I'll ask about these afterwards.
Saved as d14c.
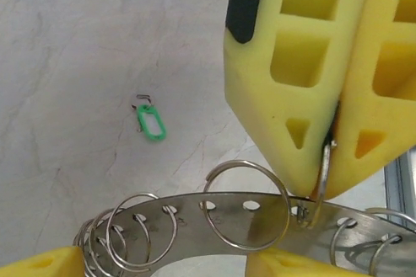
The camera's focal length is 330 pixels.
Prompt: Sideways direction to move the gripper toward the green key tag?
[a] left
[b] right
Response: a

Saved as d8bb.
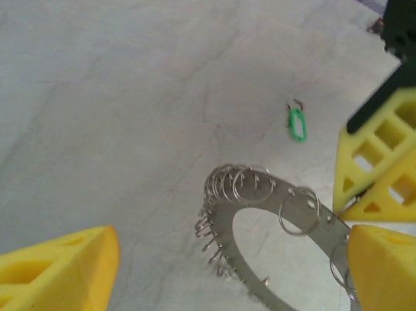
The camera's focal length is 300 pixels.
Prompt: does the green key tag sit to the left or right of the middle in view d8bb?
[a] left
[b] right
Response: b

